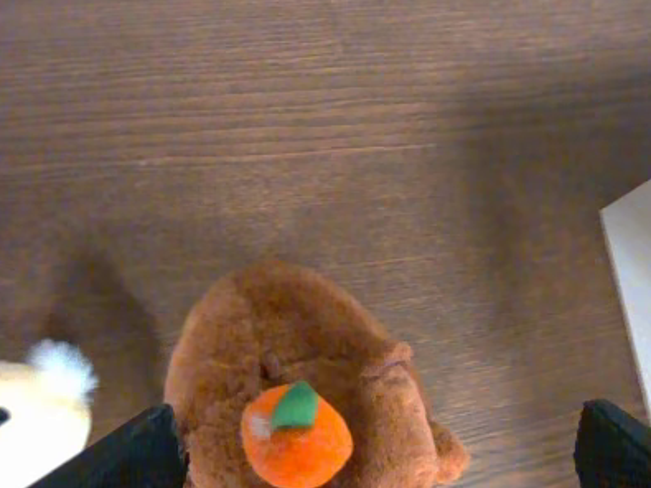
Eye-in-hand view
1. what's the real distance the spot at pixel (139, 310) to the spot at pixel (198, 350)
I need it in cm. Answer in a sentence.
The vector from the spot at pixel (139, 310) to the spot at pixel (198, 350) has a length of 10.3 centimeters.
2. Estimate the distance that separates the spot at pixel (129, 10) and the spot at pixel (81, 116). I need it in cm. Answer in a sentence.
The segment joining the spot at pixel (129, 10) and the spot at pixel (81, 116) has a length of 5.9 centimeters.
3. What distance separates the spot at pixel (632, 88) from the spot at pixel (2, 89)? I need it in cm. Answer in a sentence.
The straight-line distance between the spot at pixel (632, 88) and the spot at pixel (2, 89) is 30.6 centimeters.
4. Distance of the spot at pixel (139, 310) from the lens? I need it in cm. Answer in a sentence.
The spot at pixel (139, 310) has a depth from the camera of 23.9 centimeters.
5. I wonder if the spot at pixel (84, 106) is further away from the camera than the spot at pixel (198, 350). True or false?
True.
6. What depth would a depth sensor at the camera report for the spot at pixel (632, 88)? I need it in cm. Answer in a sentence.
The spot at pixel (632, 88) sits 25.4 centimeters from the camera.
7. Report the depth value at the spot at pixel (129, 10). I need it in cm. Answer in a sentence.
The photo places the spot at pixel (129, 10) at a depth of 27.4 centimeters.
